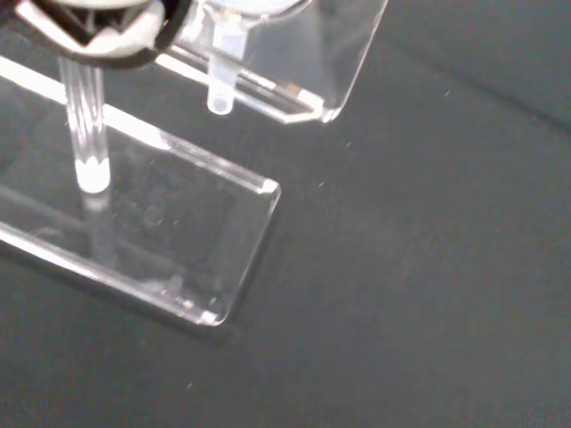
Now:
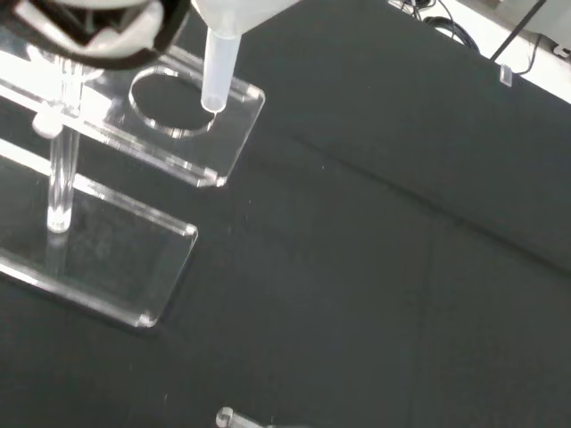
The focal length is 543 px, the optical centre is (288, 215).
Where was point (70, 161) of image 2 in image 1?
[90, 91]
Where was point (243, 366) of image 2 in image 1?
[346, 380]
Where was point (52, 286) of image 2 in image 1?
[85, 269]
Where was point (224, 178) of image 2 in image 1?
[336, 110]
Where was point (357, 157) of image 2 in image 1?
[494, 80]
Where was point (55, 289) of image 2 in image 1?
[90, 273]
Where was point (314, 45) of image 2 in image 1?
out of view
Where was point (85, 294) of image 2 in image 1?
[130, 279]
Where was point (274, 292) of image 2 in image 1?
[386, 272]
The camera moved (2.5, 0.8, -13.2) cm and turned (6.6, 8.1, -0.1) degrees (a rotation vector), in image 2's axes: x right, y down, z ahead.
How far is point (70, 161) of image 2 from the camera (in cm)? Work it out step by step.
Same point in image 1: (90, 91)
Lens distortion: small
Corrected for the turn = (90, 91) rotated by (-6.6, -8.1, 0.1) degrees = (3, 149)
Shift in x = 3 - 70 = -67 px
Pixels from centre = 3 - 288 = -285 px
Depth = (focal length * move right - pixels from centre * move ahead) / shift = (543 * 2.5 - (-285) * (-13.2)) / (-67) = (1357.5 - 3762) / (-67) = -2404.5 / (-67) = 35.9 cm
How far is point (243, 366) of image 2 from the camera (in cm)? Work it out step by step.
Same point in image 1: (346, 380)
Lens distortion: small
Corrected for the turn = (346, 380) rotated by (-6.6, -8.1, 0.1) degrees = (269, 450)
Shift in y = 450 - 366 = 84 px
Pixels from centre = 450 - 215 = 235 px
Depth = (focal length * move down - pixels from centre * move ahead) / shift = (543 * 0.8 - 235 * (-13.2)) / 84 = (434.4 - (-3102)) / 84 = 3536.4 / 84 = 42.1 cm
